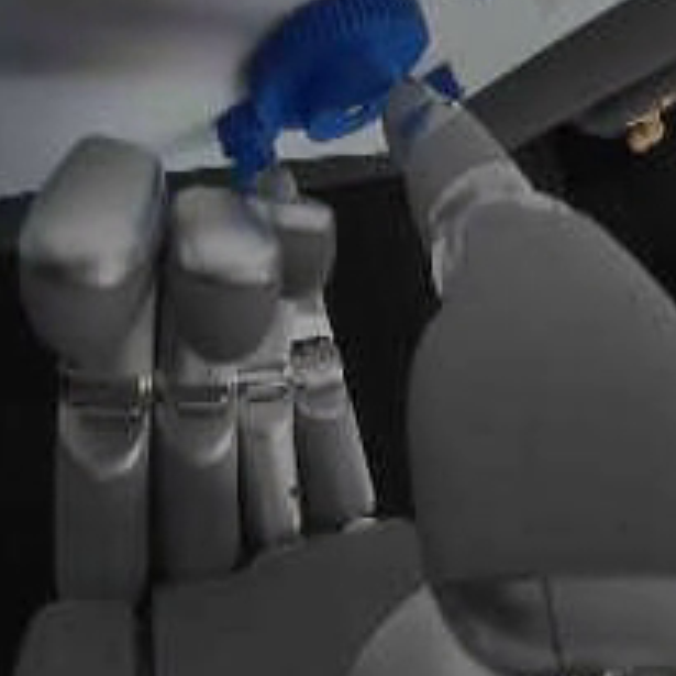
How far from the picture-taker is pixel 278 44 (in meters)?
0.110

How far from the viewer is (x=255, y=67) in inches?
4.78

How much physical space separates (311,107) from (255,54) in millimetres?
22

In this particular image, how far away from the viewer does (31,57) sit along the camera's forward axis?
7.6 centimetres

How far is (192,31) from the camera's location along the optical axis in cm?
9.7

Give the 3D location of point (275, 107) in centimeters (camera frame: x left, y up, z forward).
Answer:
(2.0, 5.8, 13.1)

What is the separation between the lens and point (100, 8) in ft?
0.245

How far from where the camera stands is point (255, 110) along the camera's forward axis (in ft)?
0.466

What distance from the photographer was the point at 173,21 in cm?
9.0

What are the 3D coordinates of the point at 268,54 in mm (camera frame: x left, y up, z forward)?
(20, 63, 114)

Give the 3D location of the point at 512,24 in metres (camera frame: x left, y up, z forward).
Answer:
(-0.076, 0.109, 0.165)

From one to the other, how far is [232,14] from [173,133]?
0.054 m

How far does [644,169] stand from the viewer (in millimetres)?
2114

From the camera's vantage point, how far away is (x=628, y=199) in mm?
2240
